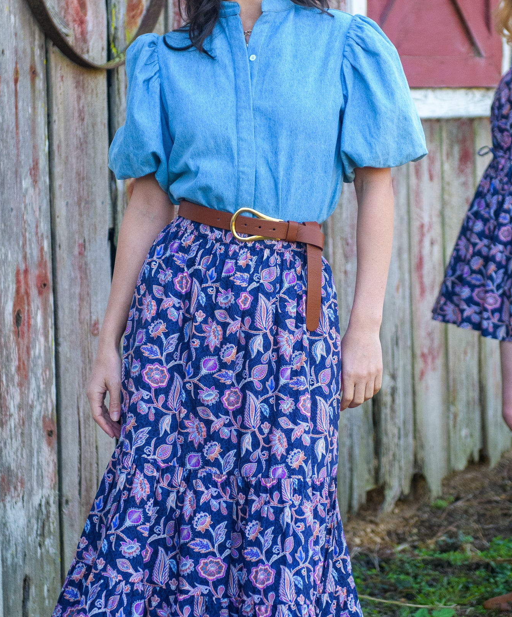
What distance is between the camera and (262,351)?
7.84 ft

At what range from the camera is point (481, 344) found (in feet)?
17.7

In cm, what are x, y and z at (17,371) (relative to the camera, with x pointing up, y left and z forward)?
(-18, 66, 332)

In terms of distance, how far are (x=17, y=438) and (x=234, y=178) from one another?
1255 mm

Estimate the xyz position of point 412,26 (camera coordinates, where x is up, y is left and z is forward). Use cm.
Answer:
(115, -64, 481)

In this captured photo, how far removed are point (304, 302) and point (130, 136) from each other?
503 millimetres

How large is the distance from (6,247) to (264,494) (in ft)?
4.19

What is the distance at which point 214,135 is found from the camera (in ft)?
7.92

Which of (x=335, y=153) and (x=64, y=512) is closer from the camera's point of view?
(x=335, y=153)

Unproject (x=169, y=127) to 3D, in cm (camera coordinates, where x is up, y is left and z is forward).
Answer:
(38, 18, 250)

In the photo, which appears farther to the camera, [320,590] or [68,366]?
[68,366]

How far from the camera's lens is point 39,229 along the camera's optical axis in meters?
3.38

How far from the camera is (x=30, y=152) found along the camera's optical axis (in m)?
3.35

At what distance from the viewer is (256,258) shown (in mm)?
2427

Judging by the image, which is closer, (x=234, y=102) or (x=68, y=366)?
(x=234, y=102)

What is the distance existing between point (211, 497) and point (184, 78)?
0.86 metres

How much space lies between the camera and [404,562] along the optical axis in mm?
4373

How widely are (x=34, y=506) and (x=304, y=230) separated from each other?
1.39m

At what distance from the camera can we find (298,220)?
246cm

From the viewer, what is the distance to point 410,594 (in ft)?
13.3

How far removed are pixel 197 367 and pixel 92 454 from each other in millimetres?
1265
